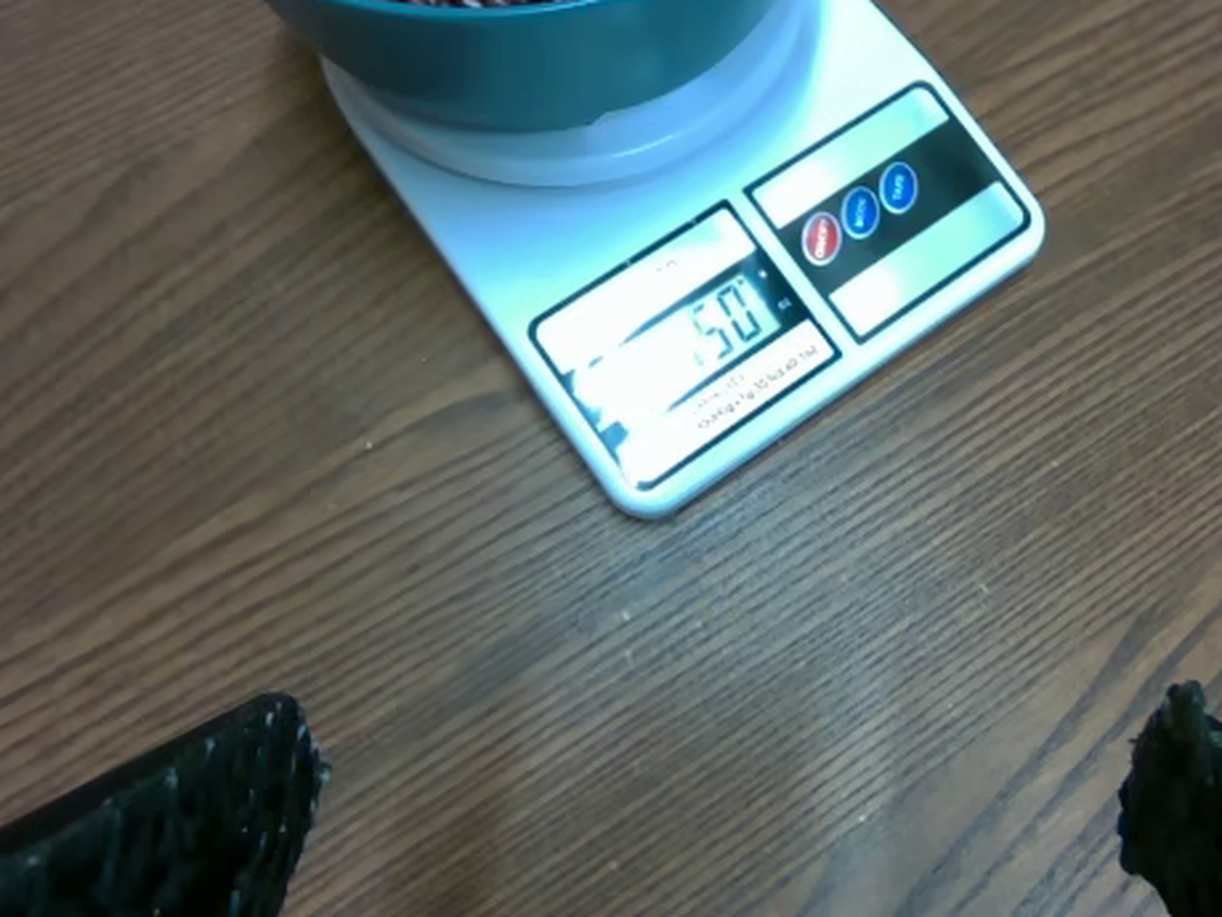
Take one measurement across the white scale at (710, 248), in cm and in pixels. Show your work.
True size ≈ 15.2 cm
Edge pixels: (478, 306), (886, 18)
Size in the image = √((886 − 478)² + (306 − 18)²) = 499 px
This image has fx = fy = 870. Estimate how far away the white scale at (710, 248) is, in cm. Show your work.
Distance from the camera = focal length × true size ÷ size in the image = 870 × 15.2 ÷ 499 = 26.5 cm
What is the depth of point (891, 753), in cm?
22.5
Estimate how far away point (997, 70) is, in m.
0.287
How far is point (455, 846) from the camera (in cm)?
21.5
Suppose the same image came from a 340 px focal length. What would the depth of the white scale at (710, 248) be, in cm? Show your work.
Distance from the camera = focal length × true size ÷ size in the image = 340 × 15.2 ÷ 499 = 10.4 cm
